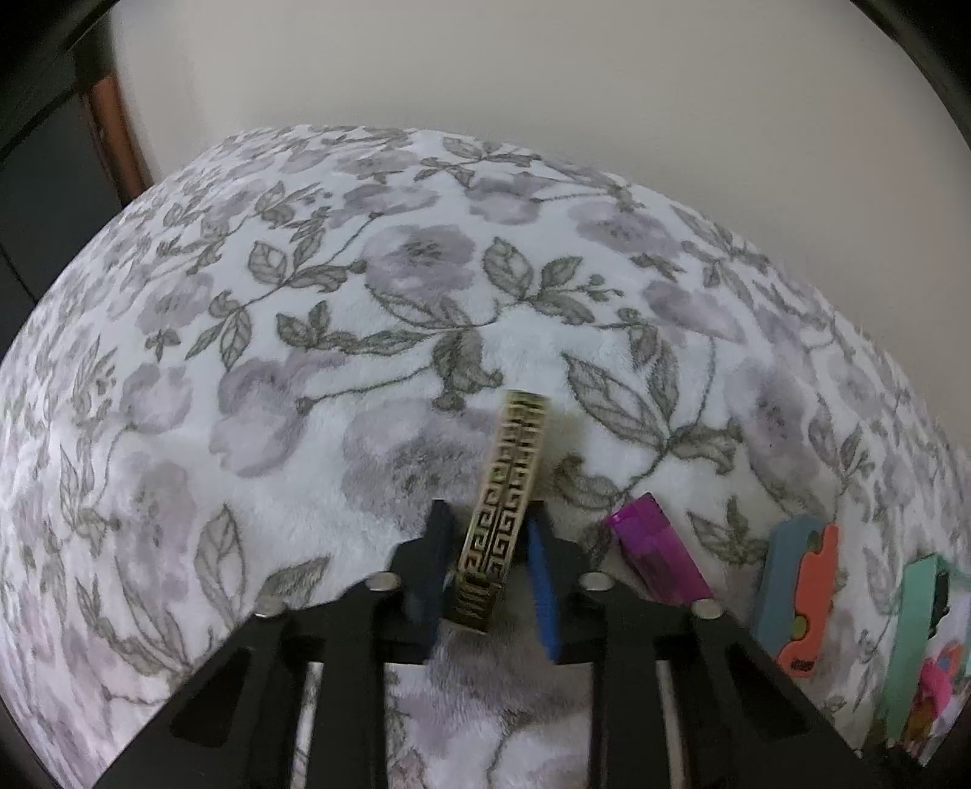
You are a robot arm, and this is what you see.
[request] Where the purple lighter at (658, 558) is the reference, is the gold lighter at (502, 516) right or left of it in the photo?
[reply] left
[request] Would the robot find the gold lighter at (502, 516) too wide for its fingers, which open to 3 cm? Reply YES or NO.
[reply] NO
